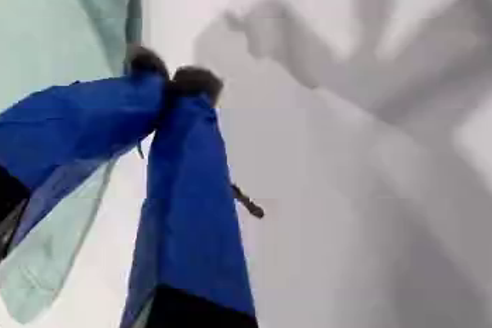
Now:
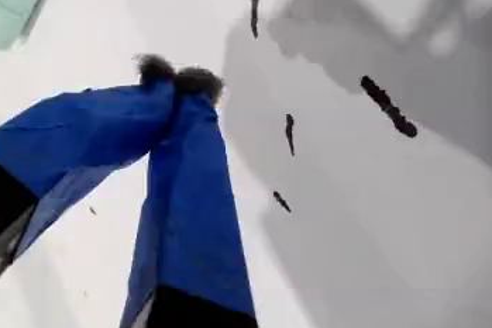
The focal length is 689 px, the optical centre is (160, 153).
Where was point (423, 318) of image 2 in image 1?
out of view
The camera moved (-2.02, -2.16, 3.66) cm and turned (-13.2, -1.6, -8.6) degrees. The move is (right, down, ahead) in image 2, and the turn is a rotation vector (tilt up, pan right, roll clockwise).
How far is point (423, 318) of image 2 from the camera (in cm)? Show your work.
Same point in image 1: out of view, so can't triangulate
Depth ≈ 15.7 cm
